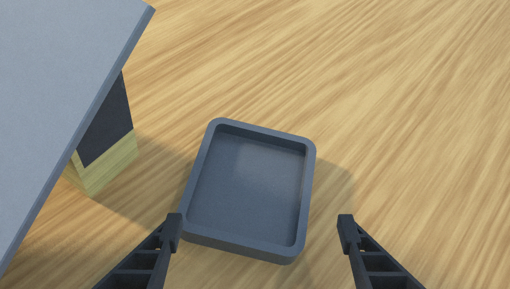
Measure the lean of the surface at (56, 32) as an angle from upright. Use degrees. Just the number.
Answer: 52
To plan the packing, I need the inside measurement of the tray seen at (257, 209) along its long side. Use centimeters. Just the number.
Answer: 6.1
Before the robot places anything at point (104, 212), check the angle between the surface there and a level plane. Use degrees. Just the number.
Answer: 0
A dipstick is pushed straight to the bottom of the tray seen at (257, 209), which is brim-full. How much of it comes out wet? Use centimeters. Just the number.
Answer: 0.8
